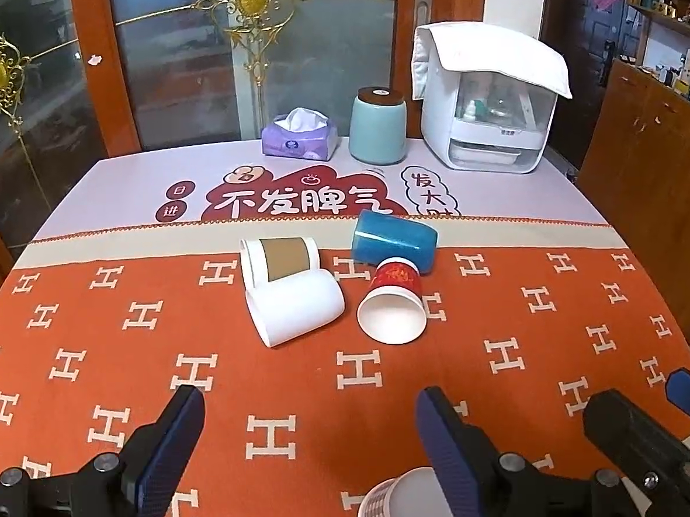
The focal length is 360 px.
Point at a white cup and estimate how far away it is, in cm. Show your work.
Pixel: (294, 307)
Edges: (285, 277), (308, 331)
Span in the image = √((308 − 285)² + (331 − 277)²) = 59 px
Real span ≈ 6.2 cm
Depth = focal length × real span / span in the image = 360 × 6.2 / 59 = 37.8 cm
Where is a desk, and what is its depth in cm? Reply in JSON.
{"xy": [525, 275], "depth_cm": 46.1}
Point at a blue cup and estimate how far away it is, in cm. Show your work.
Pixel: (394, 243)
Edges: (353, 234), (435, 251)
Span in the image = √((435 − 353)² + (251 − 234)²) = 84 px
Real span ≈ 10.5 cm
Depth = focal length × real span / span in the image = 360 × 10.5 / 84 = 45.0 cm
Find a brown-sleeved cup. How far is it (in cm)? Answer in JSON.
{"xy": [278, 259], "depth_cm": 40.1}
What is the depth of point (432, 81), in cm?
60.5
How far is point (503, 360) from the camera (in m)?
0.370
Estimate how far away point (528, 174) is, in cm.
68.2
